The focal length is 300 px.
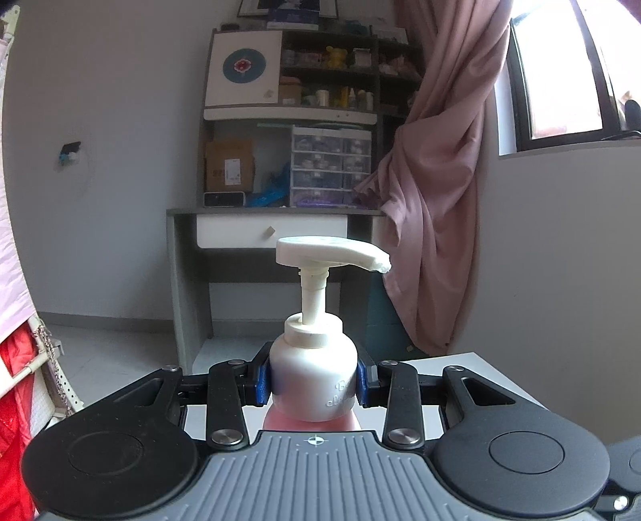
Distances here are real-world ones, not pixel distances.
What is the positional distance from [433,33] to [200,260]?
1778 millimetres

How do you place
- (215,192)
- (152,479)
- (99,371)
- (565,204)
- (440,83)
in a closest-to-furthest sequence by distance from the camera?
(152,479) < (565,204) < (440,83) < (99,371) < (215,192)

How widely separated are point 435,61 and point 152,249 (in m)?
1.86

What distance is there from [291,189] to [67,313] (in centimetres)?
188.6

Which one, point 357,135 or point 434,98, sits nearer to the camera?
point 434,98

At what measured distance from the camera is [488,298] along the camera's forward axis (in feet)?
3.68

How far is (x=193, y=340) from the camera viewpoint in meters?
1.41

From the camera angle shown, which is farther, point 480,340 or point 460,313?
point 460,313

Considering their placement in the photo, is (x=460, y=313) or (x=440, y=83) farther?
(x=460, y=313)

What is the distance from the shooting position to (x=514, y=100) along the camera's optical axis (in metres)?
0.94

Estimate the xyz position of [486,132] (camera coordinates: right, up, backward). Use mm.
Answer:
(739, 584, -1032)

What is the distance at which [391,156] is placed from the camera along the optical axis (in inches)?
57.35

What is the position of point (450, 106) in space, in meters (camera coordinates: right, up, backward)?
(0.607, 0.717, -1.082)

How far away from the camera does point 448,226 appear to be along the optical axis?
123.1cm

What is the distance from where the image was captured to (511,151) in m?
0.99

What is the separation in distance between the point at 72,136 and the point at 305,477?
8.177 feet

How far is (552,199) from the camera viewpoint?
2.366ft

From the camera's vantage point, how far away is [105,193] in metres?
1.65

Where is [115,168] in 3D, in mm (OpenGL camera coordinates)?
(-1299, 677, -1634)

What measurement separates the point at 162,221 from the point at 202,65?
107.5 centimetres

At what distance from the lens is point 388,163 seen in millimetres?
1451

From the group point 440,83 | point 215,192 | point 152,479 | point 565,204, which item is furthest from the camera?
point 215,192

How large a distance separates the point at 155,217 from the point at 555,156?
203.4 centimetres
